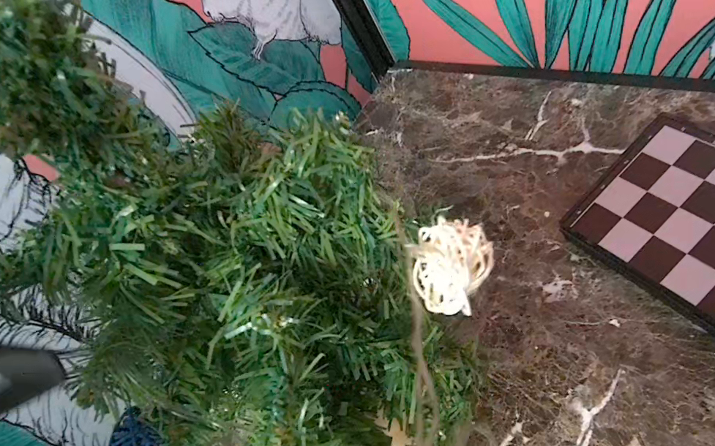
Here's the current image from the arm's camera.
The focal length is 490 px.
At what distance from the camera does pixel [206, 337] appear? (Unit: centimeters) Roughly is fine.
22 cm from the camera.

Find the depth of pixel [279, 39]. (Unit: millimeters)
736 mm, roughly.

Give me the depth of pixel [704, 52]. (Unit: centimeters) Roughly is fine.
Roughly 50 cm from the viewpoint.

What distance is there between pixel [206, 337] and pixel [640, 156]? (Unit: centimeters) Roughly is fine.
Just about 42 cm.

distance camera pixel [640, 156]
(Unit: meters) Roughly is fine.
The camera is 0.45 m from pixel [640, 156].

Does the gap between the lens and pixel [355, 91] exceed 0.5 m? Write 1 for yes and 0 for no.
1

